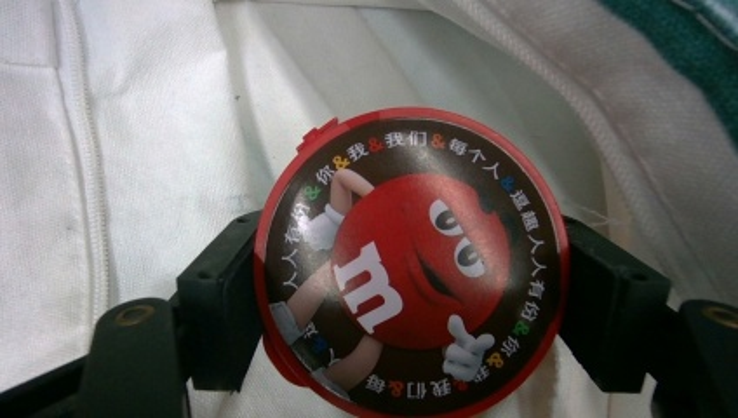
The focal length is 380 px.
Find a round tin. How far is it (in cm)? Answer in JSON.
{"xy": [413, 246], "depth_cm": 6.4}
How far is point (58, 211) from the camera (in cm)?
12.2
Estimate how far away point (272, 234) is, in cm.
6.6
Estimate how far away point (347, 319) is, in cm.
6.3
